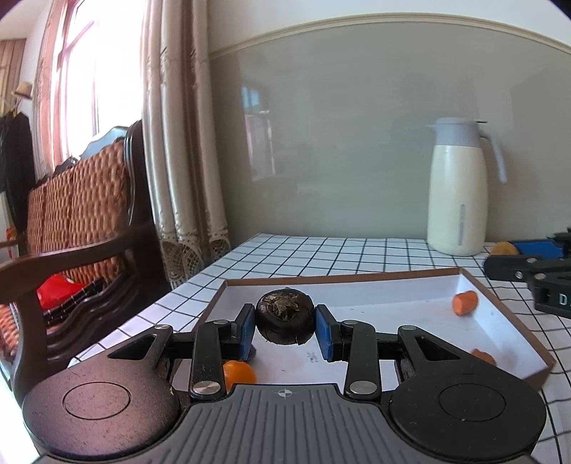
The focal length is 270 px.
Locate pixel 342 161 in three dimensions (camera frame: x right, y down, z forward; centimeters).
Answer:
(13.6, -20.6, 60.9)

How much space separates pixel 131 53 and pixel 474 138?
1375mm

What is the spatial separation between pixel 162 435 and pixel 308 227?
664mm

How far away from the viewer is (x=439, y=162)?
1.460 feet

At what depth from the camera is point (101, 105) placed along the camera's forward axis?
101.9cm

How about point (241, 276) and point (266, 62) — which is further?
point (266, 62)

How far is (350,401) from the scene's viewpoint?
5.8 cm

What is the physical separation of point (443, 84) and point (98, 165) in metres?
1.086

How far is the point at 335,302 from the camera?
1.132ft

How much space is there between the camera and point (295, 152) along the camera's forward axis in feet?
2.122

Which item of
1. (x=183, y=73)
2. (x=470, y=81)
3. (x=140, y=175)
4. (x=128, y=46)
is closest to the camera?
(x=470, y=81)

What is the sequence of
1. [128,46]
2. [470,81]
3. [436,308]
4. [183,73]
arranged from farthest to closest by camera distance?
[128,46] > [183,73] > [470,81] > [436,308]

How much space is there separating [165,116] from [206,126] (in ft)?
0.378

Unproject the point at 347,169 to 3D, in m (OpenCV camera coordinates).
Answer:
(0.148, -0.186, 0.611)

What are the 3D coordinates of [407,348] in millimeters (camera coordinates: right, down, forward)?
(41, 35, 80)

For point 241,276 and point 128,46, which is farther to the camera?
point 128,46

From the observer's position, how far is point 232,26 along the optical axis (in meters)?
0.587

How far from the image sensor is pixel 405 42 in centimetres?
45.0

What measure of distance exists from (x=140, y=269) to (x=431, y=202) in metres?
0.782

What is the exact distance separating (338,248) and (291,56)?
506 mm

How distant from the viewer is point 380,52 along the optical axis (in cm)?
48.4

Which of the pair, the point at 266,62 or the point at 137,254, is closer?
the point at 266,62

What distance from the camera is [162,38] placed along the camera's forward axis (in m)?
0.507
